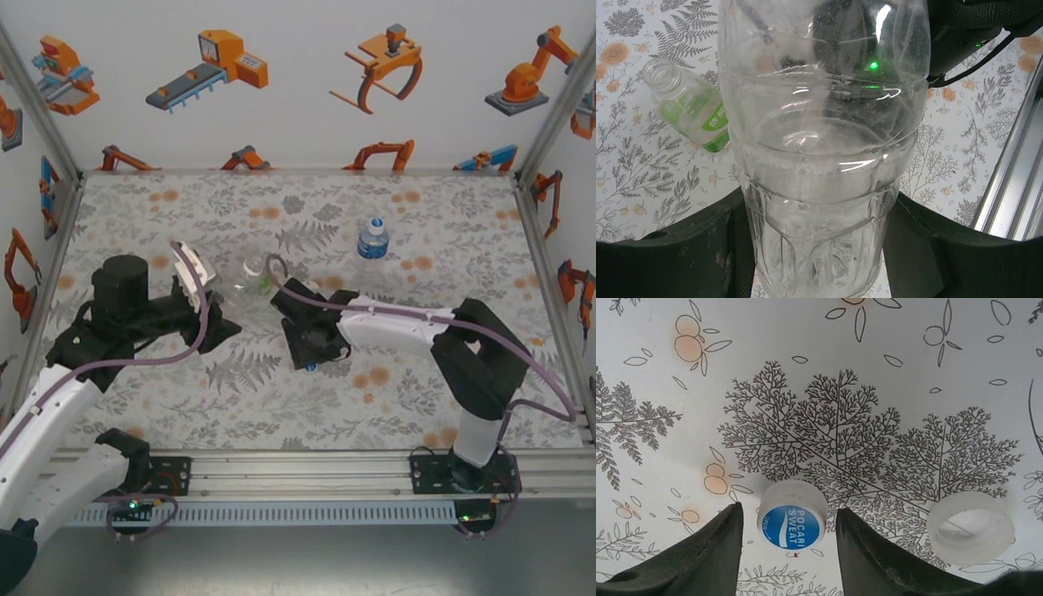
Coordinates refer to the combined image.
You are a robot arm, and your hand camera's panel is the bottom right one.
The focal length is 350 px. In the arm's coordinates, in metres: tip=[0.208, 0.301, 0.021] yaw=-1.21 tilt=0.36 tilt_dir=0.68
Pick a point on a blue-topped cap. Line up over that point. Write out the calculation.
Blue-topped cap: pixel (791, 514)
Spot straight below the gripper: (789, 513)
Gap right in the picture ≈ 0.003 m
Gap up in the picture ≈ 0.008 m
Picture right, in the arm's axes = (cos(yaw), sin(yaw)) = (cos(-1.21), sin(-1.21)) = (0.353, -0.936)
Picture up, in the arm's axes = (-sin(yaw), cos(yaw)) = (0.936, 0.353)
Move = gap right * picture right + gap up * picture up = 0.003 * (0.353, -0.936) + 0.008 * (0.936, 0.353) = (0.009, 0.000) m
Target = tip + move = (0.208, 0.301) + (0.009, 0.000) = (0.217, 0.301) m
Length of the move = sqrt(0.009^2 + 0.000^2) = 0.009 m
Lined up before the move (within 0.02 m)? 0.009 < 0.02, so yes
